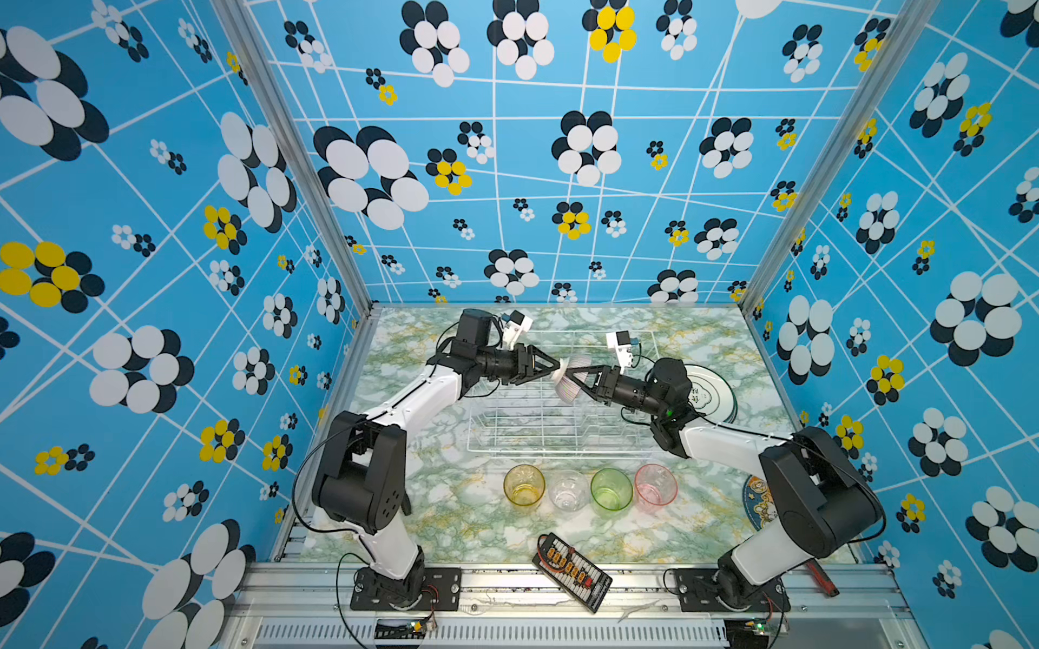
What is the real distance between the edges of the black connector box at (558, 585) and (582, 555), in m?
0.070
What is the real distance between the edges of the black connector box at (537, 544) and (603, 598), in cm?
14.9
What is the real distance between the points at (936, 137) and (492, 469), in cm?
103.7
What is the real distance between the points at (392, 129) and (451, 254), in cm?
34.2
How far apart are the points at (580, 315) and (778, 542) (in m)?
0.770
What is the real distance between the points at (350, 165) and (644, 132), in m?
0.671
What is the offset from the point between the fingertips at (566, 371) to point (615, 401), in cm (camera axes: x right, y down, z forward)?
8.9, 5.4, -4.1
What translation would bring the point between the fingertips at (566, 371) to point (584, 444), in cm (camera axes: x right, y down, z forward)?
4.9, 17.5, 10.7
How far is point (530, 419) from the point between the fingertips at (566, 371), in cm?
23.7
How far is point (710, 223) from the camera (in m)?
1.051
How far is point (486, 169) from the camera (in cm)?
94.2
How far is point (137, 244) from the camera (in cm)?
55.2
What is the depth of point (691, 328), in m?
1.169
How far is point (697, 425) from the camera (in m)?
0.649
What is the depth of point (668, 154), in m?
0.920
